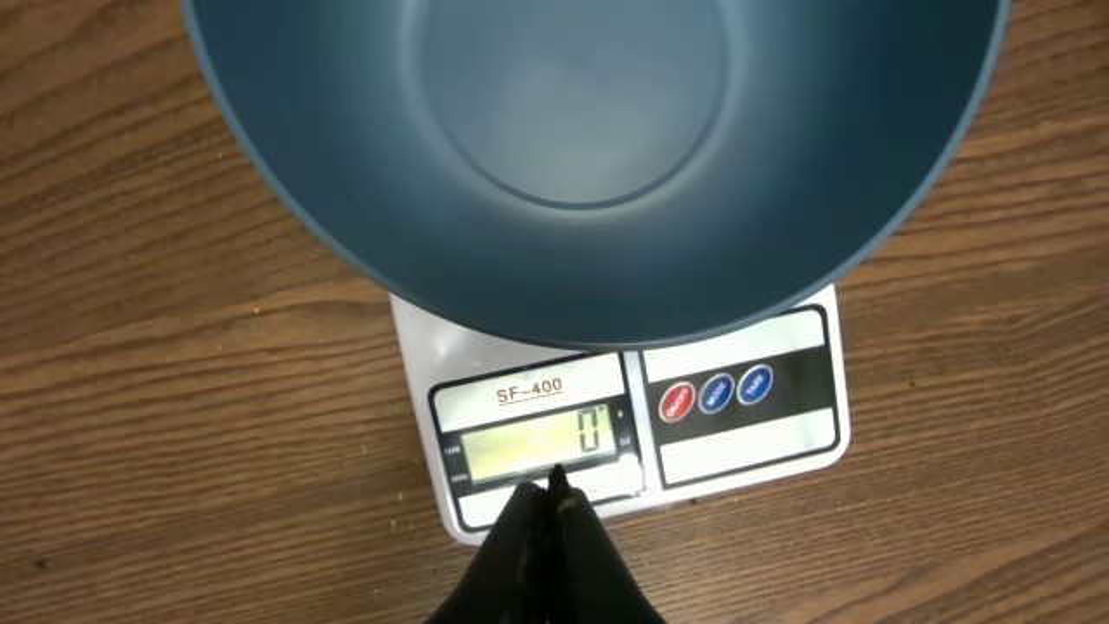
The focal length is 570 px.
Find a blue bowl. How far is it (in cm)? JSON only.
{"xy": [602, 170], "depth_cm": 18.1}
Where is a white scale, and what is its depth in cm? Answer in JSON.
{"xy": [676, 423], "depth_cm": 20.0}
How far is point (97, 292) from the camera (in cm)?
20.4
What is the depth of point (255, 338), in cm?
20.8
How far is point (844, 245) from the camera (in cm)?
12.1
